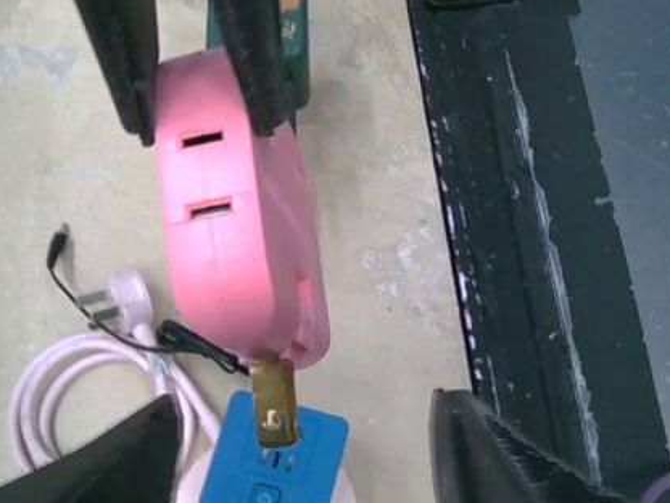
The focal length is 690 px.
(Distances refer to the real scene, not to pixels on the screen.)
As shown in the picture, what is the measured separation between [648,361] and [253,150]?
1.258ft

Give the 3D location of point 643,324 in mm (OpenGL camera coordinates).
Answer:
(196, -47, -431)

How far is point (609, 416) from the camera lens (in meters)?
0.411

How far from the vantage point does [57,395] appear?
0.409 m

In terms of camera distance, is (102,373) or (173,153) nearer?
(173,153)

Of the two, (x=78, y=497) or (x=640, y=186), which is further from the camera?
(x=640, y=186)

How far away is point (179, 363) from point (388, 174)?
0.183 m

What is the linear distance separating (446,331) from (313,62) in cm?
21.1

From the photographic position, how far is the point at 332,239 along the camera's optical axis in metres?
0.451

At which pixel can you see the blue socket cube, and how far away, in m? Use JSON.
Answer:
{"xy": [272, 469], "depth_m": 0.318}

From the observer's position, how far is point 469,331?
432mm

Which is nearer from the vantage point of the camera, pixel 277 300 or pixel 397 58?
pixel 277 300

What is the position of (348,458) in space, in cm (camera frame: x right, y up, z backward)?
(0.8, -12.3, -40.6)

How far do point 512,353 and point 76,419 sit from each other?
26.7cm

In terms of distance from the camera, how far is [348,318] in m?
0.434

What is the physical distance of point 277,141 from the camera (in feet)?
0.445

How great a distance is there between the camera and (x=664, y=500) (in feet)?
1.295

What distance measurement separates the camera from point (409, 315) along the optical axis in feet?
1.432
